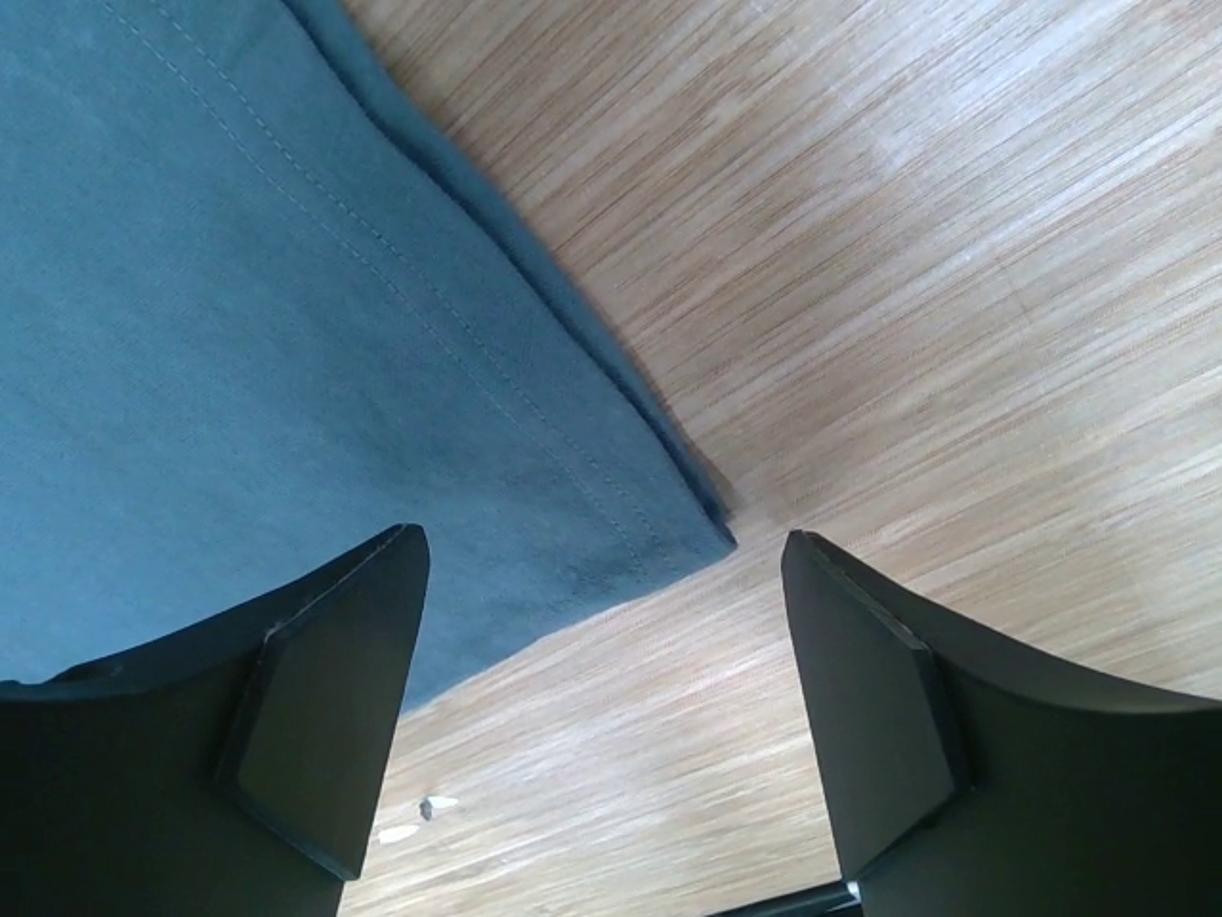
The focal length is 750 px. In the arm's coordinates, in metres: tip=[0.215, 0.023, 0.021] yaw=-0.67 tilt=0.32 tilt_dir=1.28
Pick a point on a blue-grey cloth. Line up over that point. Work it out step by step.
Blue-grey cloth: at (291, 339)
Going straight down, the gripper lands at: (606, 515)
Error right in the image ≈ -0.060 m
Error up in the image ≈ 0.038 m
Image right, in the arm's axes = (cos(yaw), sin(yaw)) = (cos(-0.67), sin(-0.67)) = (0.784, -0.621)
Image up, in the arm's axes = (-sin(yaw), cos(yaw)) = (0.621, 0.784)
Move = error right * image right + error up * image up = -0.060 * (0.784, -0.621) + 0.038 * (0.621, 0.784) = (-0.023, 0.067) m
New position = tip + move = (0.215, 0.023) + (-0.023, 0.067) = (0.192, 0.090) m
Length of the move = sqrt((-0.023)^2 + 0.067^2) = 0.071 m
Lined up before the move (within 0.02 m)? 0.071 >= 0.02, so no
